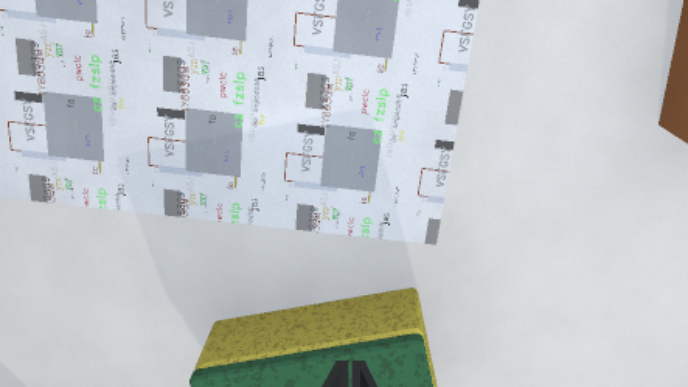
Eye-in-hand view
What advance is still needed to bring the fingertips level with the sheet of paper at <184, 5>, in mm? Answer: About 50 mm.
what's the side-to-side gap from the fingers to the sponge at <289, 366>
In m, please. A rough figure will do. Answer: Just about 0.02 m left.
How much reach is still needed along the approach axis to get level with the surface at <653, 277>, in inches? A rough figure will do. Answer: It's 2 in.
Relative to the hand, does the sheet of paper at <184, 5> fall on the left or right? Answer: For the sheet of paper at <184, 5>, it's left.
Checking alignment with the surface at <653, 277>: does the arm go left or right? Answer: Going by the photo, right.
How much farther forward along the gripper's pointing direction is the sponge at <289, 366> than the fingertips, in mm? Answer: The sponge at <289, 366>: 17 mm.
